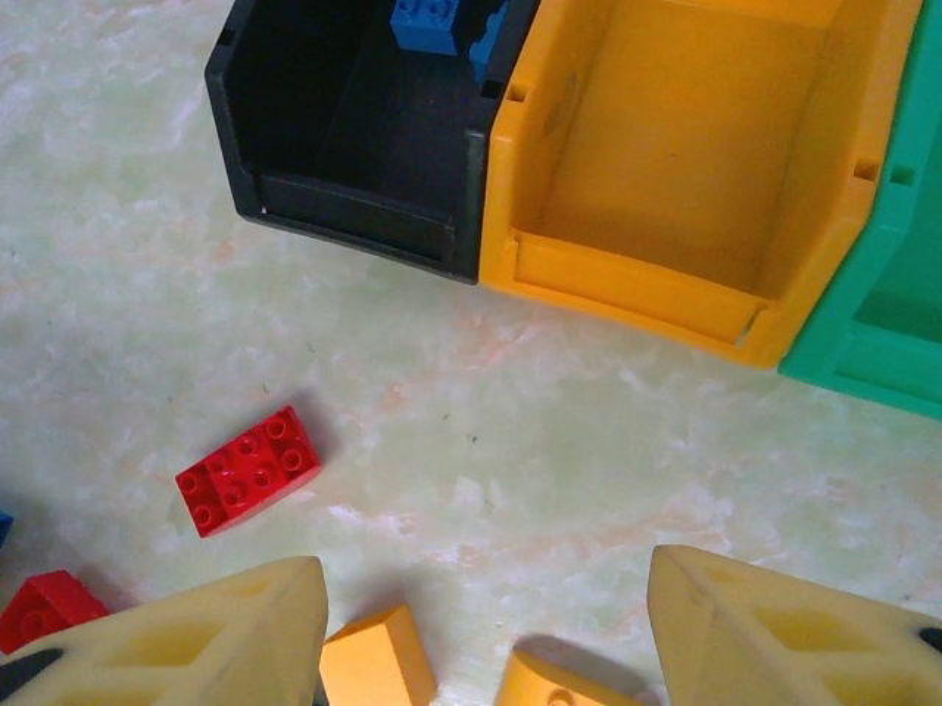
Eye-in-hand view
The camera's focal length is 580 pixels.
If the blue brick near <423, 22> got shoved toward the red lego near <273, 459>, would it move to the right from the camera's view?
no
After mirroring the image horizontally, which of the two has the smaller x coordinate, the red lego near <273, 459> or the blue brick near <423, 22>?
the blue brick
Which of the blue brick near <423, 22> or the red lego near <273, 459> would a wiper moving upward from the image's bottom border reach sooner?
the red lego
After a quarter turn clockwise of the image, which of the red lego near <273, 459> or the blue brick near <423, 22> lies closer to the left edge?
the red lego
